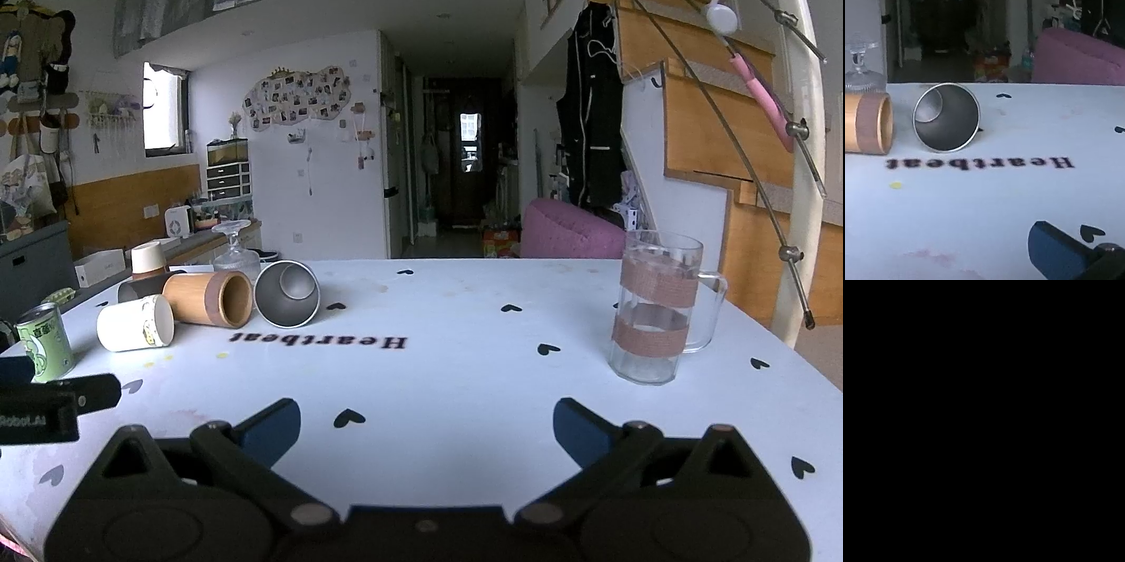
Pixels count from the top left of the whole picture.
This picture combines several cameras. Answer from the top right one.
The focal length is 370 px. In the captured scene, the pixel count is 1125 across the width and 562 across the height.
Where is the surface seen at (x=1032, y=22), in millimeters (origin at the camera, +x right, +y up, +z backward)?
(381, 886, -2703)

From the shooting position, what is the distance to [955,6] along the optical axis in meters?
4.184

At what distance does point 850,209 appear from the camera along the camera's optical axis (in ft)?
1.037

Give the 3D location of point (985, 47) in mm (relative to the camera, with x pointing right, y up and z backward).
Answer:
(24, 943, -3702)

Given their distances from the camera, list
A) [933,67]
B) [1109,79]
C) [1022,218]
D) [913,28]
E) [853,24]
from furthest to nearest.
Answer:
[913,28] > [933,67] > [853,24] > [1109,79] > [1022,218]

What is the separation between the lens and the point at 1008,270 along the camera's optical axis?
263 millimetres

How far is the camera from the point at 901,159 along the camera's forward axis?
41.2 centimetres

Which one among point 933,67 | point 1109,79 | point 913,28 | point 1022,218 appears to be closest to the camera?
point 1022,218

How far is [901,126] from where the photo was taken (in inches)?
19.92

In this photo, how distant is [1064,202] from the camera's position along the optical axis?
354mm

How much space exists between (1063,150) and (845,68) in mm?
2666

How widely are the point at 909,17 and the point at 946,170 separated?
3910mm

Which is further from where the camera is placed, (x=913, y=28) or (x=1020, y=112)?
(x=913, y=28)

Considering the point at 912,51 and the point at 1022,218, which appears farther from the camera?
the point at 912,51

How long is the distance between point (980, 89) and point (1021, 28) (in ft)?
7.534

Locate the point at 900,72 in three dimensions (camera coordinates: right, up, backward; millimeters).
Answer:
(-841, 682, -3596)

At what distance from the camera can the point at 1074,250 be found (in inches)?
4.37

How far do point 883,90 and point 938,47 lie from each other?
4.015 m

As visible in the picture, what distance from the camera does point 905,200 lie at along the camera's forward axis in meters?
0.338

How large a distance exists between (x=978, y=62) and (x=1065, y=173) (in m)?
2.797

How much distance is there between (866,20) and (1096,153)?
2.603 meters

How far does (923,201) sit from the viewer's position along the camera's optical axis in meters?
0.341

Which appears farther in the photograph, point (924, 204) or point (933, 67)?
point (933, 67)
